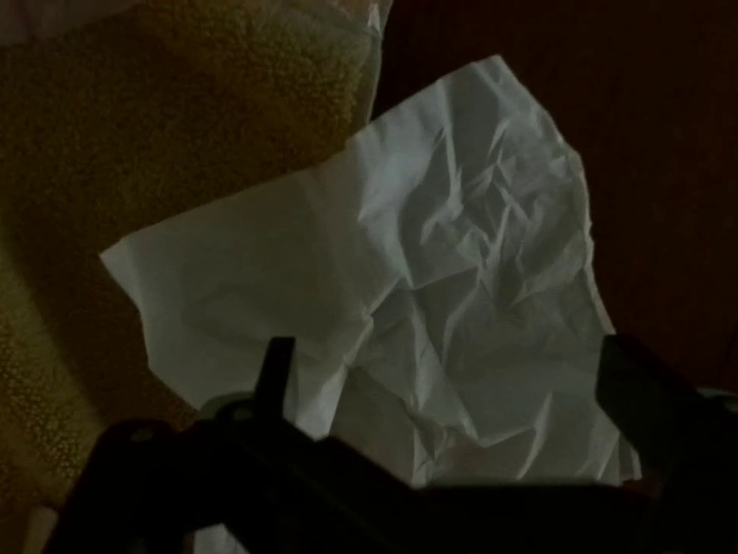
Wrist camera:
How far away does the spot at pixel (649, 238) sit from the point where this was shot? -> 24.7 cm
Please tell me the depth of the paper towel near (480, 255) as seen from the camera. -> 21.0 cm
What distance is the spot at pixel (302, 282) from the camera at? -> 19.5 cm
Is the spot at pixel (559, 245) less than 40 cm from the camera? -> yes
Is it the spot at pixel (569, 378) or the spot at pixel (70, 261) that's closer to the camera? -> the spot at pixel (70, 261)
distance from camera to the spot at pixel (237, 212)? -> 19.4 cm
